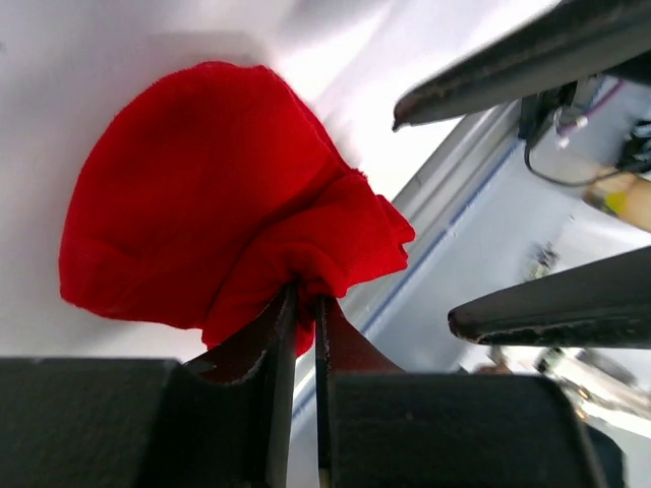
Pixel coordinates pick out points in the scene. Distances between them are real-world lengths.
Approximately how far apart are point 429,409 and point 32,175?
0.098 metres

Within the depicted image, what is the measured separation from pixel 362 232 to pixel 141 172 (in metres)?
0.068

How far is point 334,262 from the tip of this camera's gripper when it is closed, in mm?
27

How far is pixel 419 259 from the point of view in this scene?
0.916 feet

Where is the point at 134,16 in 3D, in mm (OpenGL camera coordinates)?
(-42, 51, -87)

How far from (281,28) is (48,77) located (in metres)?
0.061

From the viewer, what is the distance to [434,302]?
36.9 centimetres

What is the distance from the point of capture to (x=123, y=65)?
90 mm

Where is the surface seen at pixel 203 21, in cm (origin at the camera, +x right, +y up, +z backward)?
(-3.0, 5.6, -9.7)

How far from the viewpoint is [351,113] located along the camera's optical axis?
6.03 inches

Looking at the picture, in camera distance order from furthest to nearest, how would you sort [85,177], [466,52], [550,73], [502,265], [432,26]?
[502,265]
[466,52]
[432,26]
[85,177]
[550,73]

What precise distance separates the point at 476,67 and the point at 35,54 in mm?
84

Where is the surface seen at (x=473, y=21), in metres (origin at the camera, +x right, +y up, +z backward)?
(0.067, 0.101, -0.177)

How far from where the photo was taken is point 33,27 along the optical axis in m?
0.076

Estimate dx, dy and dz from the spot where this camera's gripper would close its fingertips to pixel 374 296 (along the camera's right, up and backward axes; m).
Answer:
(0.039, -0.015, -0.113)

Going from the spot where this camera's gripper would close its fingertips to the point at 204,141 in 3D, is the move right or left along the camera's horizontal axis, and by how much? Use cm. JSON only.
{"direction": "left", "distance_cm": 2.5}

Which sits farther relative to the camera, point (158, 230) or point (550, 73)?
point (158, 230)

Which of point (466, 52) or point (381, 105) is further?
point (466, 52)

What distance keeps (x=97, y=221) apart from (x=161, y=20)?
49 millimetres

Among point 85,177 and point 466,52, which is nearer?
point 85,177

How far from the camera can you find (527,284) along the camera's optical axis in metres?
0.089

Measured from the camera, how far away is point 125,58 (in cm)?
9.0

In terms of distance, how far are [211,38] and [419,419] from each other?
10.3 centimetres

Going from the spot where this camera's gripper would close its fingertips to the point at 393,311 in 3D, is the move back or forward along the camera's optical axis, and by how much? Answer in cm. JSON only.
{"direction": "forward", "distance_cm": 14.5}

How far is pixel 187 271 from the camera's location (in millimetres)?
117

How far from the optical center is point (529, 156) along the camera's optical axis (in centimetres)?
32.5

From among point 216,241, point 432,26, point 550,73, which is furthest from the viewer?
point 432,26
